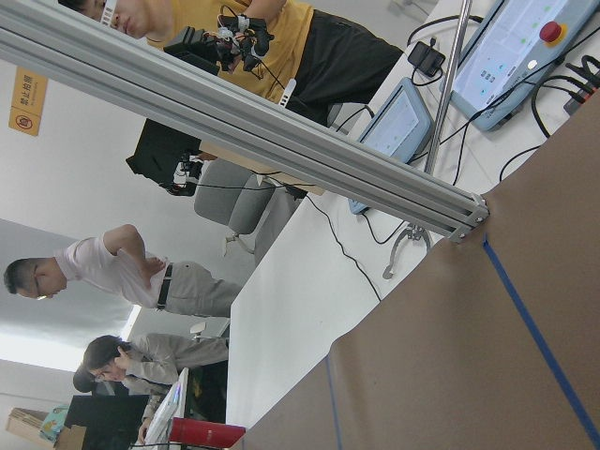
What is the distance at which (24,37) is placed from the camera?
38.2 cm

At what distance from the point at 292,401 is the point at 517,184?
2.024 ft

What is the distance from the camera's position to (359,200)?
53.5 cm

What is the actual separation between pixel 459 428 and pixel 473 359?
8.3cm

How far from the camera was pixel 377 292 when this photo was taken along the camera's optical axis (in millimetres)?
926

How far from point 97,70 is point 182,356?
2.264m

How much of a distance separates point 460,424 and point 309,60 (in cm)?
126.6

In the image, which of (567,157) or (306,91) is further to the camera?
(306,91)

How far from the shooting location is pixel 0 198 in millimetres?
2748

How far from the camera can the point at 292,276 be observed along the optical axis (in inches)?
52.86

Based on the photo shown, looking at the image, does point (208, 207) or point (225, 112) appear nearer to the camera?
point (225, 112)

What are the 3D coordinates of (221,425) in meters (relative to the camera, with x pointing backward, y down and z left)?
(-1.279, 0.595, 0.234)

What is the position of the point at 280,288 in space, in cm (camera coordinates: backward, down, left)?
(-139.4, 20.8, 6.5)

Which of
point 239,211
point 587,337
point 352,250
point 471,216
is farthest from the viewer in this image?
point 239,211

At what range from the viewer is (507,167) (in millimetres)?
708

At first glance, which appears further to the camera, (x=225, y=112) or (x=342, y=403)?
(x=342, y=403)

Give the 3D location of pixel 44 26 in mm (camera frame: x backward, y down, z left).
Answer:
(-380, -173, 226)

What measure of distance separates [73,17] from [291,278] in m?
1.042

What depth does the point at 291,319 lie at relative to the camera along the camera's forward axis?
4.146 ft

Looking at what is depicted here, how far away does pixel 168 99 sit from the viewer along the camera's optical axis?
1.402 ft

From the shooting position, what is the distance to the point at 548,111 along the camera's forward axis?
2.198ft

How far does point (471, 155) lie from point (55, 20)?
676 millimetres

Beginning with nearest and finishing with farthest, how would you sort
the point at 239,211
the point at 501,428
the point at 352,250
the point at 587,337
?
the point at 587,337 < the point at 501,428 < the point at 352,250 < the point at 239,211
